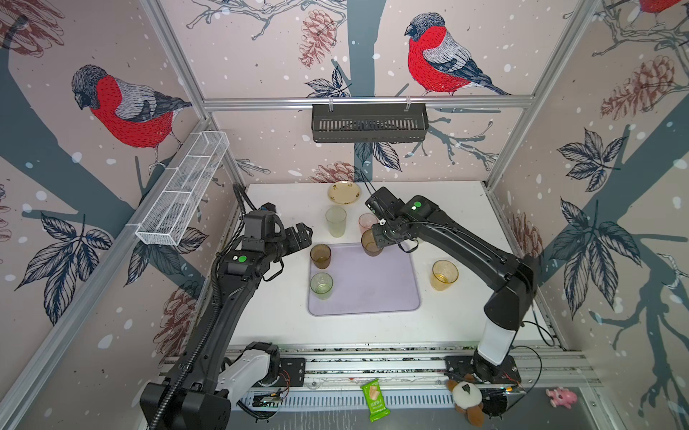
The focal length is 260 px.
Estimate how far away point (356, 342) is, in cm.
80.8
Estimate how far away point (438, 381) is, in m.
0.728
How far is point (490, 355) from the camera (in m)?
0.622
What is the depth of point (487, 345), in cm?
61.1
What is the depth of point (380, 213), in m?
0.625
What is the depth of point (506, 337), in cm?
54.0
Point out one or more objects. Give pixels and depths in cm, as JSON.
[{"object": "small green ribbed cup", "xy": [321, 282], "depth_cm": 90.7}, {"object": "yellow amber cup", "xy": [443, 275], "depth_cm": 92.9}, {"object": "plush toy dog", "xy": [467, 397], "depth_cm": 68.0}, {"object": "green snack packet", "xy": [373, 391], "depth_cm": 70.1}]
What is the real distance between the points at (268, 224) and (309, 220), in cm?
51.7
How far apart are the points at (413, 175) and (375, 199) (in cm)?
66.8
